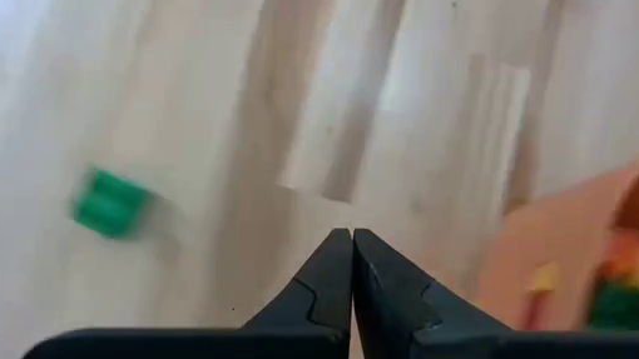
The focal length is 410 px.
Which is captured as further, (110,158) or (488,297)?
(110,158)

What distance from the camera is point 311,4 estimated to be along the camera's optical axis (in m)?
0.260

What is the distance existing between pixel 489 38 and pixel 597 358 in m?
0.262

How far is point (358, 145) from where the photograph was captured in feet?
0.823

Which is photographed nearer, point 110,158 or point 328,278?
point 328,278

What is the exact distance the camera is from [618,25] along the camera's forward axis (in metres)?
0.261

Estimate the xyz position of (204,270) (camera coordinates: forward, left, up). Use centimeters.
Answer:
(24.1, 6.8, -5.4)

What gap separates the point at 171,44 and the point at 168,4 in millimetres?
27

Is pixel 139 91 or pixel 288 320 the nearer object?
pixel 288 320

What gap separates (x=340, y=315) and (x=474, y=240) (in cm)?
20.6

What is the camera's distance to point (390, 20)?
25.9 centimetres

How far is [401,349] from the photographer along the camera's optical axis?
0.065 meters

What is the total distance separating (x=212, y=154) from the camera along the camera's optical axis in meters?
0.249

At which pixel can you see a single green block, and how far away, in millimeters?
[109,202], 222 millimeters

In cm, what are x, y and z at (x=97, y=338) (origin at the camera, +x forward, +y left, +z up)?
(3.4, 1.9, -1.4)

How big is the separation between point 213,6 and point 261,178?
0.115 metres

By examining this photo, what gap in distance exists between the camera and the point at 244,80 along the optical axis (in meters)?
0.254

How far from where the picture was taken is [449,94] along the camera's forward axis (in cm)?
25.5
